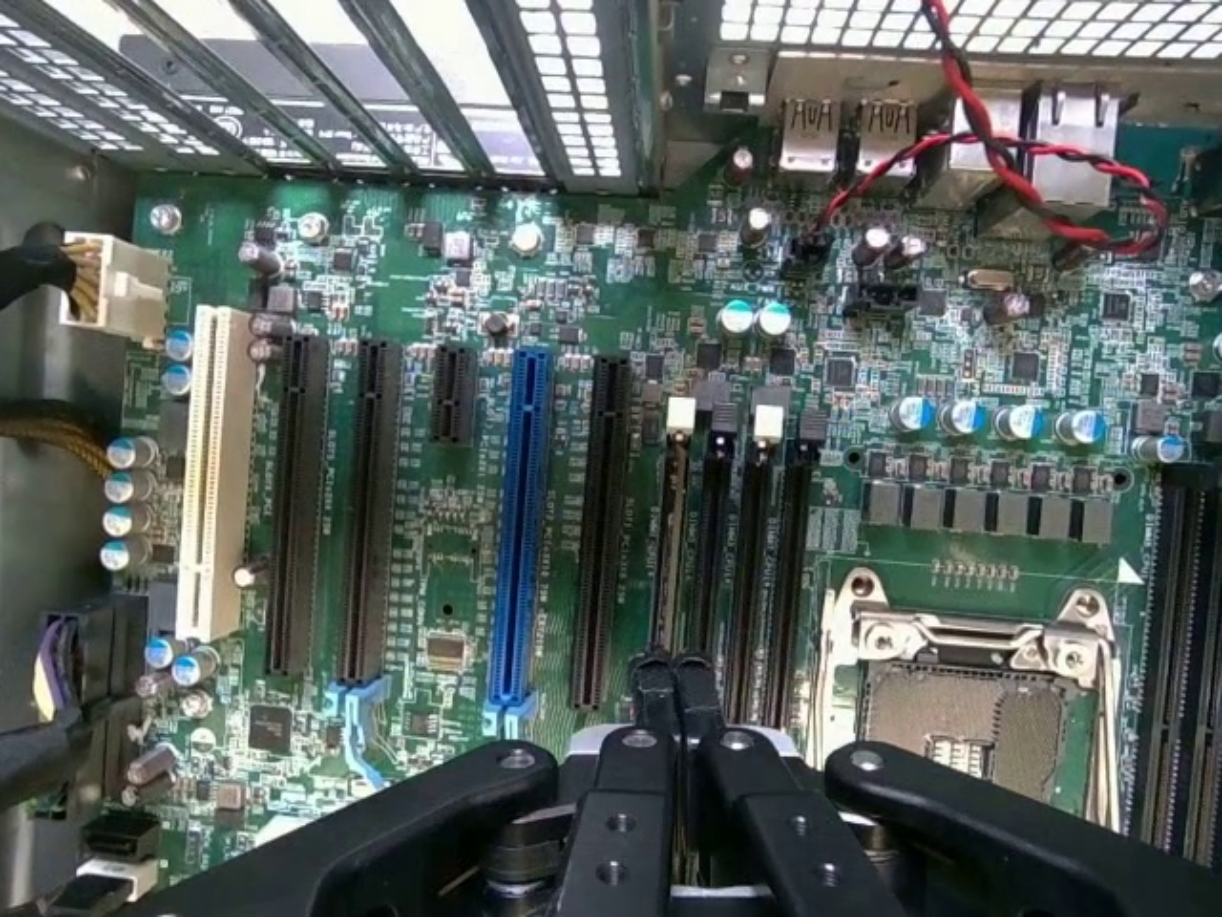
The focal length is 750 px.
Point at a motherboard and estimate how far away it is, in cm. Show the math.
Location: (493, 444)
Edge pixels: (114, 529), (1204, 503)
Size in the image = sqrt((1204 - 114)^2 + (529 - 503)^2) = 1090 px
Actual size: about 27.7 cm
Depth = focal length * actual size / size in the image = 750 * 27.7 / 1090 = 19.1 cm
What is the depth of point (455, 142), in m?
0.171
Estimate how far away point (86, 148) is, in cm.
18.8
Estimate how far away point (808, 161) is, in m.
0.176
